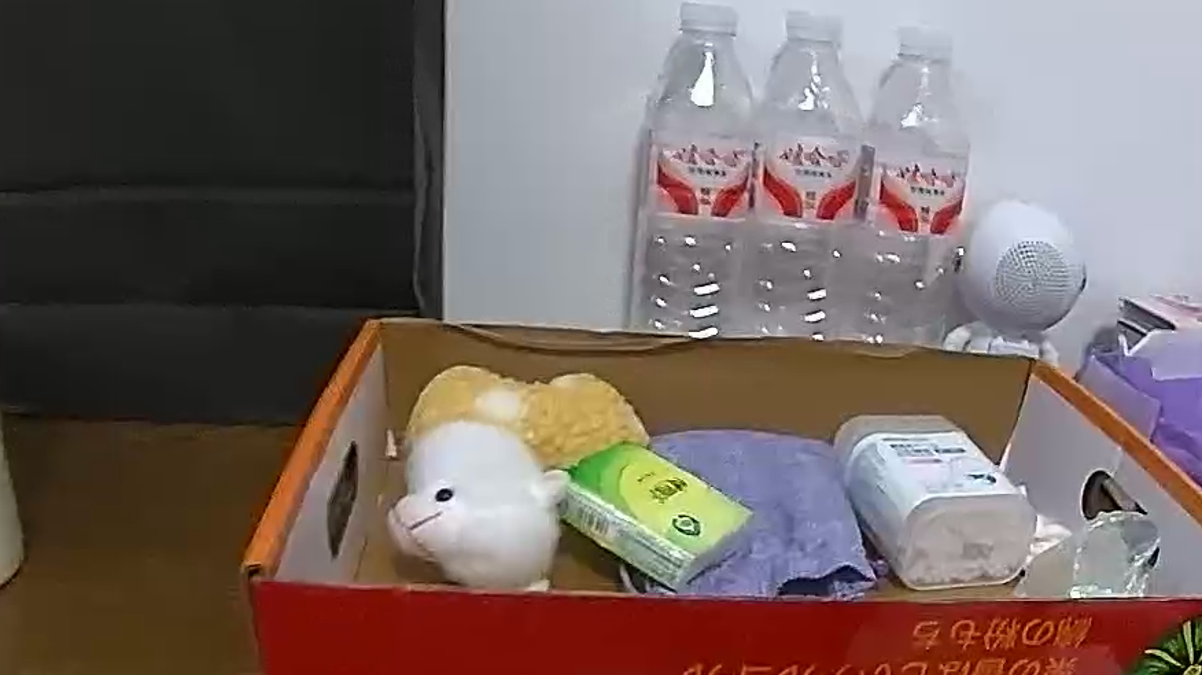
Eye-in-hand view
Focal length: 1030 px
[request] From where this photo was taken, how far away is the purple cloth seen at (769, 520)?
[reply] 0.396 meters
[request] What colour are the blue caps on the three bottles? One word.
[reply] White
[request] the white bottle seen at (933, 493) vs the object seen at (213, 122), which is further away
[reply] the object seen at (213, 122)
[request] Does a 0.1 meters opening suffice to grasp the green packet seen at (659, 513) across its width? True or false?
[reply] true
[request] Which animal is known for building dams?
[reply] The beaver
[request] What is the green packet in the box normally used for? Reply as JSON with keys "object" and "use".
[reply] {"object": "green packet, likely tissues", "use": "wiping hands, face or nose"}
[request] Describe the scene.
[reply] An open cardboard box with a red front holds a plush toy, a green packet, a purplish cloth and a clear container with a white label. Behind it, three clear plastic bottles and a round white object with a speckled grille stand against a pale wall. A dark panel is on the left, above a brown surface.
